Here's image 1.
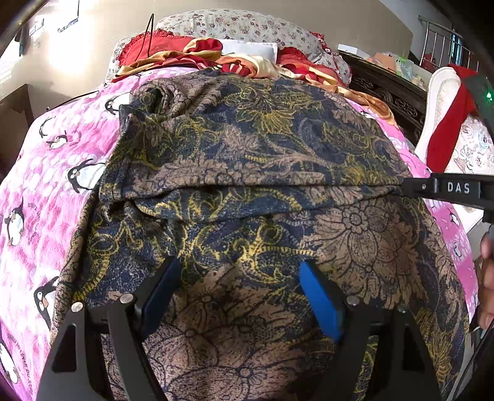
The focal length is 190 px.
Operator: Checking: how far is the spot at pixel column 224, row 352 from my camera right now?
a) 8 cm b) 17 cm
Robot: a
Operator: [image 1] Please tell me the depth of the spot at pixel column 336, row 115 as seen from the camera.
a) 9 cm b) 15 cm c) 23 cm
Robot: c
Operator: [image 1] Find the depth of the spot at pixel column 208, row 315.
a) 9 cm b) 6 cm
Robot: a
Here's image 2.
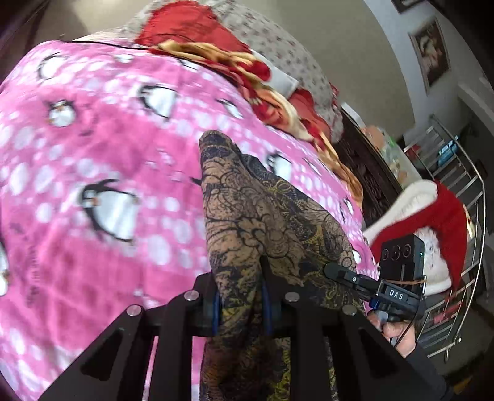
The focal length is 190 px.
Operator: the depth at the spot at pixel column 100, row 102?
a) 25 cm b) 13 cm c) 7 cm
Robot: b
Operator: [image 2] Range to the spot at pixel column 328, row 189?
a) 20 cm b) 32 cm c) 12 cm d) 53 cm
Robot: b
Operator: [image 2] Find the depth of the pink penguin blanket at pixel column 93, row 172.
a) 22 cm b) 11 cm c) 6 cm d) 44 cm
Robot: b
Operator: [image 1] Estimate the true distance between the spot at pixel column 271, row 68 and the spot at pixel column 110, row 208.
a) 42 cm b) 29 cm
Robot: a
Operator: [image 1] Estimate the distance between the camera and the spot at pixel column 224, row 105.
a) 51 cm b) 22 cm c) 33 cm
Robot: b
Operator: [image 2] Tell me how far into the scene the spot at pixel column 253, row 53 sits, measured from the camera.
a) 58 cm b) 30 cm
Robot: a
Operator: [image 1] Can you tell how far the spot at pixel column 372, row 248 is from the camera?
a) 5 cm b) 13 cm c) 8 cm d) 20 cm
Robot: b
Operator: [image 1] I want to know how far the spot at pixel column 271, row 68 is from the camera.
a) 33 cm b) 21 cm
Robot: a
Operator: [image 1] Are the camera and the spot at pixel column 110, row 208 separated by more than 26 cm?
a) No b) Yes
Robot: a
